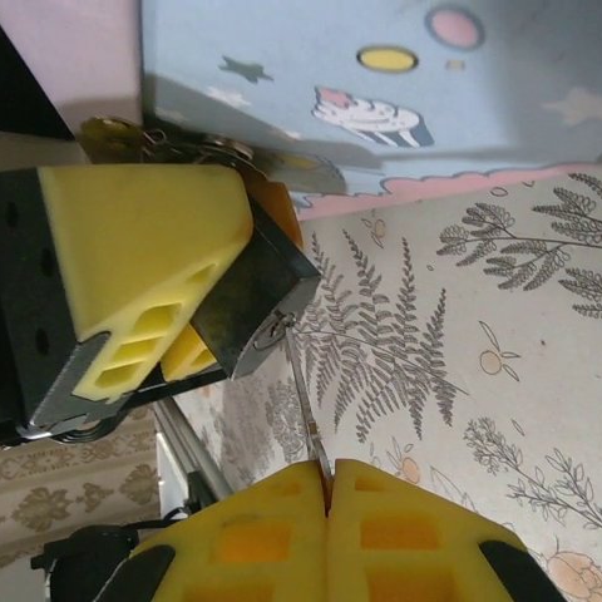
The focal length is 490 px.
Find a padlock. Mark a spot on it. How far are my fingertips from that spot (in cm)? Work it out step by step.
Where the fingertips would meet: pixel (325, 487), depth ≈ 9.3 cm
Padlock: pixel (252, 301), depth ≈ 10.0 cm
Forward = object depth - fingertip depth = 10.0 - 9.3 = 0.7 cm
Right of the fingertips ≈ -1.5 cm
Down from the fingertips ≈ -3.5 cm
Distance = √(forward² + right² + down²) = √(0.7² + (-1.5)² + (-3.5)²) = 3.9 cm
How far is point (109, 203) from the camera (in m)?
0.090
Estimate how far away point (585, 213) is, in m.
0.126
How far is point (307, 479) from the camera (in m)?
0.081
